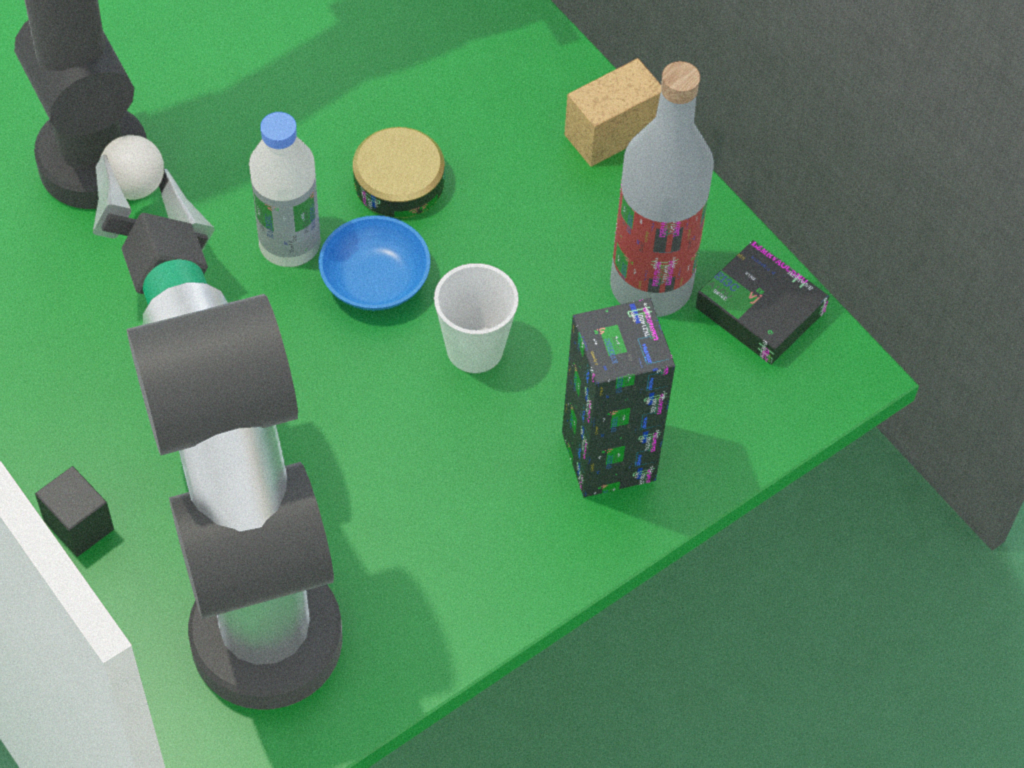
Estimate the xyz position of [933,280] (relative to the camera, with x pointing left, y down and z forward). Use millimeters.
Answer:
(-450, -110, 2446)

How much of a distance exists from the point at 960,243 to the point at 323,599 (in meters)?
0.840

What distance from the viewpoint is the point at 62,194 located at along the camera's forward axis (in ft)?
6.943

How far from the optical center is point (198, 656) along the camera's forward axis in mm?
1866

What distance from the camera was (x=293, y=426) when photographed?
2018mm

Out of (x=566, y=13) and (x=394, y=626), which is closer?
(x=394, y=626)

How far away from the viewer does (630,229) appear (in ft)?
6.529

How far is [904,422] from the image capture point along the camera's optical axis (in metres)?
2.668

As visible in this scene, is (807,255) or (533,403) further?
(807,255)

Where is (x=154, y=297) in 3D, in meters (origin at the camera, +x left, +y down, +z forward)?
(0.297, -0.072, 1.908)

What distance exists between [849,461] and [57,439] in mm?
1063

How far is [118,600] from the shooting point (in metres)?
1.927

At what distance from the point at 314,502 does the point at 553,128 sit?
61.1cm

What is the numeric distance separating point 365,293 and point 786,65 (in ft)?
2.070

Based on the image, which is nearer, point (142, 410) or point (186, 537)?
point (186, 537)

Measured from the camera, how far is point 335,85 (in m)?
2.214

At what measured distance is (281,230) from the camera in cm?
205.5
